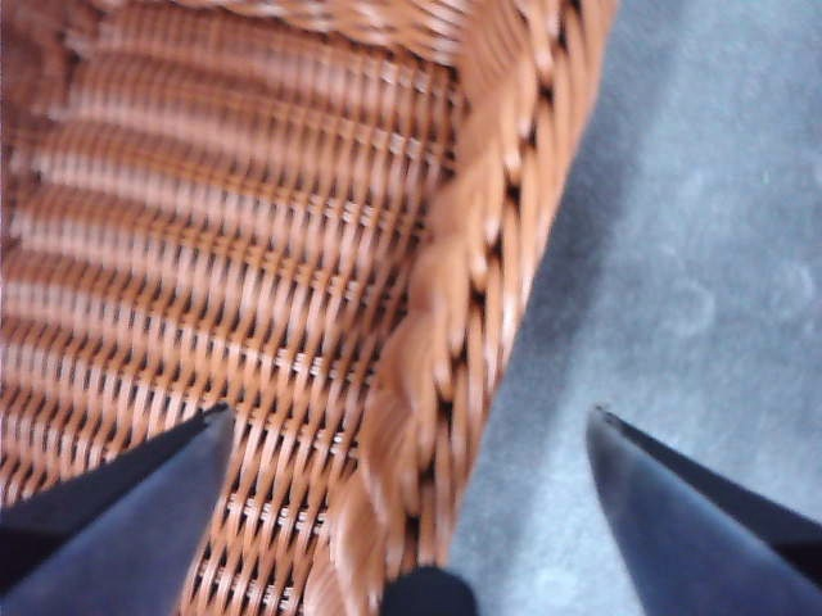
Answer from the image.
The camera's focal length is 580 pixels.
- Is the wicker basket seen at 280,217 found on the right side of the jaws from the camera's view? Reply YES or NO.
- NO
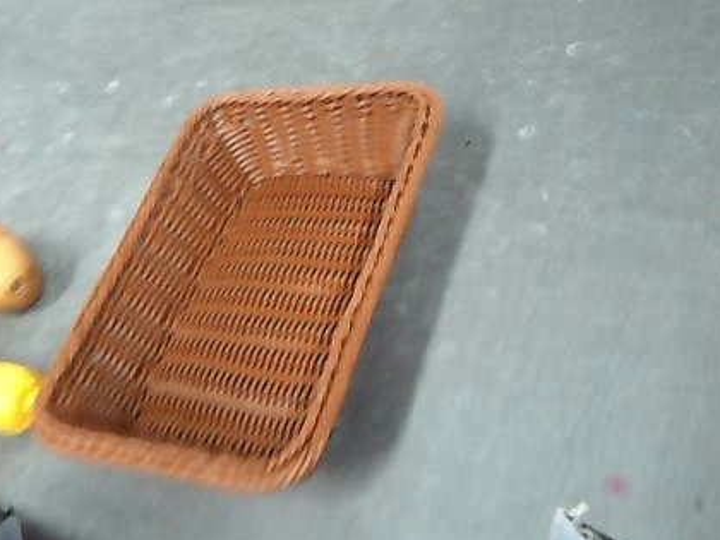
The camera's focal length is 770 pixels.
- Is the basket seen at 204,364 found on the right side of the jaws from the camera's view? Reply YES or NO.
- NO
